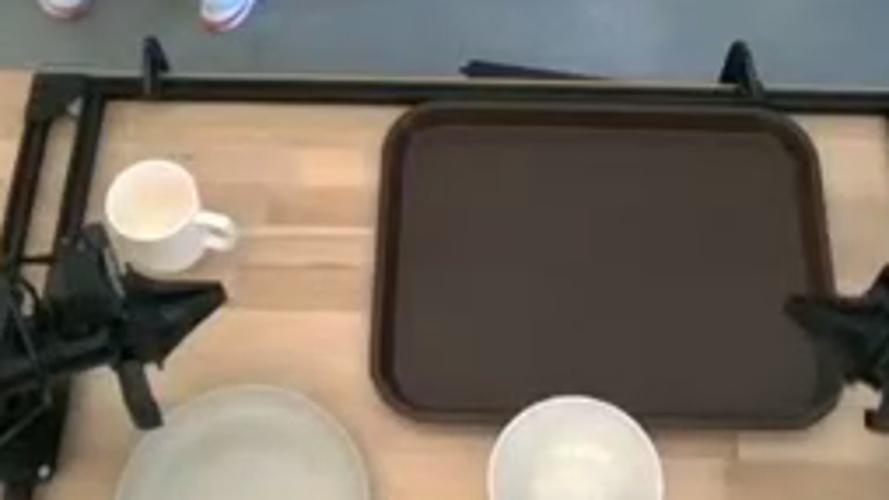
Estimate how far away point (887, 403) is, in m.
0.79
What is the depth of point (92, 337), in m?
0.86
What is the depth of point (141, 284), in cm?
89.6
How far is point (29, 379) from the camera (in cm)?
86.5
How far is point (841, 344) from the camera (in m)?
0.86
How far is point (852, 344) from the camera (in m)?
0.86
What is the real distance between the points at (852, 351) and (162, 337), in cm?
54.7
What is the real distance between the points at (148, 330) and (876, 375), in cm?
55.8
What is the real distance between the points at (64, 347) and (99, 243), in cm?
9.8
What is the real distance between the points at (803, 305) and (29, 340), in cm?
59.8
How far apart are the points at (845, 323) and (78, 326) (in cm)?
58.3
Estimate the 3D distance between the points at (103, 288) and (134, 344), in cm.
5.8
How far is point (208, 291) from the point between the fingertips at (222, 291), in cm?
1.1
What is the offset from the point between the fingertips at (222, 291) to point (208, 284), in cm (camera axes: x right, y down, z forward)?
-1.0, -0.6, -0.5
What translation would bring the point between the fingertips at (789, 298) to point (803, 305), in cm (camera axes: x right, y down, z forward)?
0.7, 0.5, -1.3
